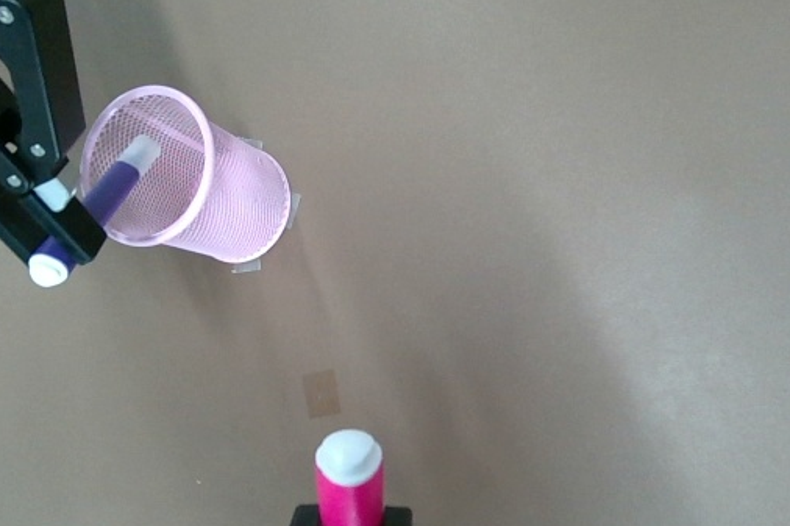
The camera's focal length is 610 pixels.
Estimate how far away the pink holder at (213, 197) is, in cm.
33.9
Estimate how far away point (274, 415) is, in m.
0.412
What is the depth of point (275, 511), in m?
0.409
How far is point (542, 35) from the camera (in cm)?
36.6
